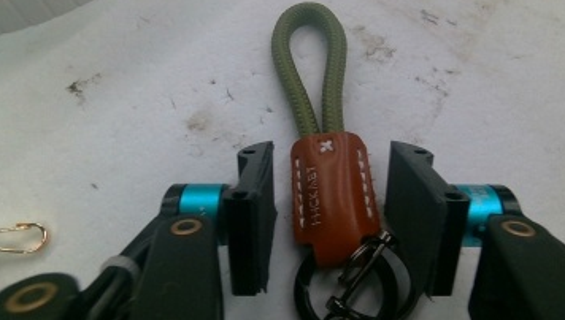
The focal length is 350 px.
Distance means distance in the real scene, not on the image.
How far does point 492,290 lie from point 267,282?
58 mm

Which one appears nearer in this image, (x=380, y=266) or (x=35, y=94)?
(x=380, y=266)

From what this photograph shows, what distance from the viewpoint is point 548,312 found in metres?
0.05

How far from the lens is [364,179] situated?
0.10 m

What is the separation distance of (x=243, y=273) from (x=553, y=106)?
0.425 feet

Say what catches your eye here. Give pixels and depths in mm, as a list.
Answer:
- small gold clip [8,238]: 110 mm

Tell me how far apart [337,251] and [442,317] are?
3.6 centimetres

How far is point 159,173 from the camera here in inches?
4.65

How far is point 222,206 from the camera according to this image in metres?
0.08

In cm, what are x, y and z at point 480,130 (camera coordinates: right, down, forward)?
(7.2, -1.1, 12.1)

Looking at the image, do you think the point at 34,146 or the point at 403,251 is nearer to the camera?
the point at 403,251

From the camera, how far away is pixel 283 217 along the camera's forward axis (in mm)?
109

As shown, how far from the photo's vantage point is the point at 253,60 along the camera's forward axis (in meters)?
0.14

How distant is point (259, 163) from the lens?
3.39 inches

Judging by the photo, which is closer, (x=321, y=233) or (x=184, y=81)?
(x=321, y=233)

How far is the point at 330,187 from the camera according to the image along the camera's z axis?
100mm

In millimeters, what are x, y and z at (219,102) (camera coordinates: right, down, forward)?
(-23, -22, 131)

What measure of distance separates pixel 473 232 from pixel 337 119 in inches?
2.30
